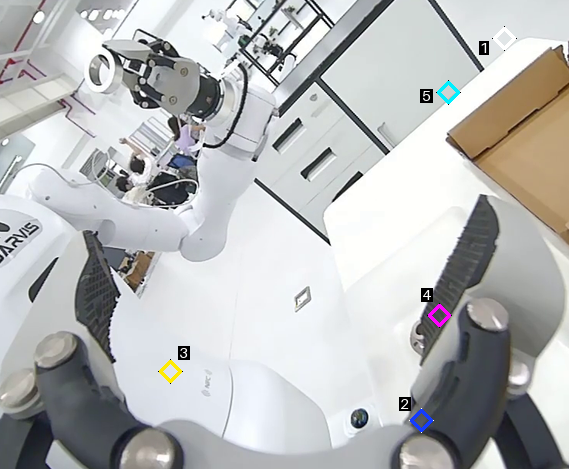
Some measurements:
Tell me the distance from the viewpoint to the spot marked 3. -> It's about 17.8 inches away.
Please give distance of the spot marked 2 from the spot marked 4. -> Approximately 1.2 inches.
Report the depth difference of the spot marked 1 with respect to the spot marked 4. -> Roughly 79.2 inches farther from the camera.
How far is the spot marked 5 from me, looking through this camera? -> 41.4 inches.
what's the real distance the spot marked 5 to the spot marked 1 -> I get 60.9 inches.
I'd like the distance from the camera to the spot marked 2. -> Around 2.5 inches.
